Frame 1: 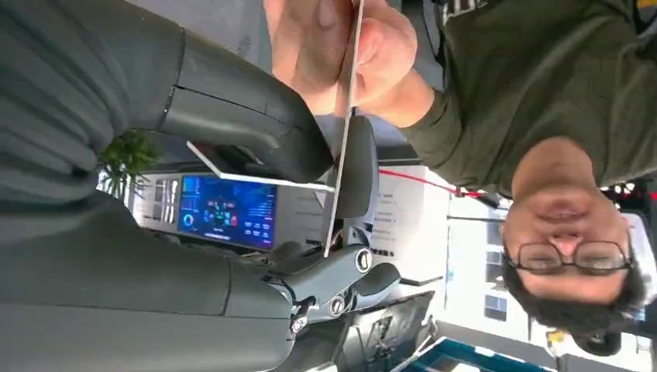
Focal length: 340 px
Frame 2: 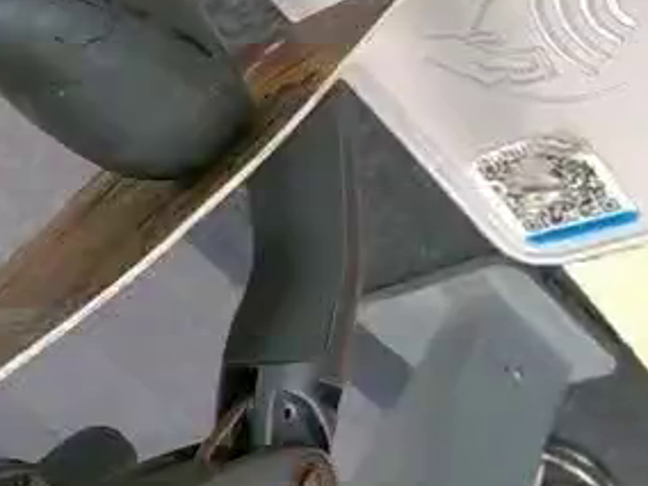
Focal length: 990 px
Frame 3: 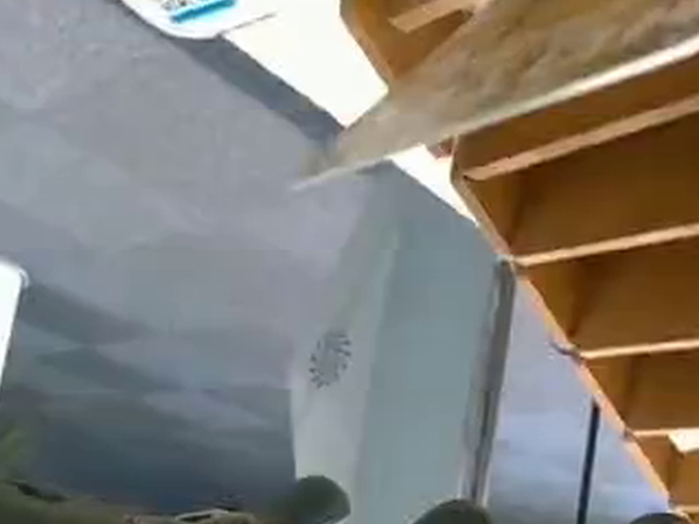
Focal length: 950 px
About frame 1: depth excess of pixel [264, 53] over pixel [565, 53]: 60.9 cm.
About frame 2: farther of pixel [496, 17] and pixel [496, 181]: Pixel [496, 181].
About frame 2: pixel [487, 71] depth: 18.6 cm.
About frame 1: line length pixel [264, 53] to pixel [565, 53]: 95.1 cm.
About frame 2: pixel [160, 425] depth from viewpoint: 220.4 cm.
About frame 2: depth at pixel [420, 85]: 19.3 cm.
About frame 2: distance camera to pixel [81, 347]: 195.5 cm.
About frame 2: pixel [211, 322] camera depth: 174.3 cm.
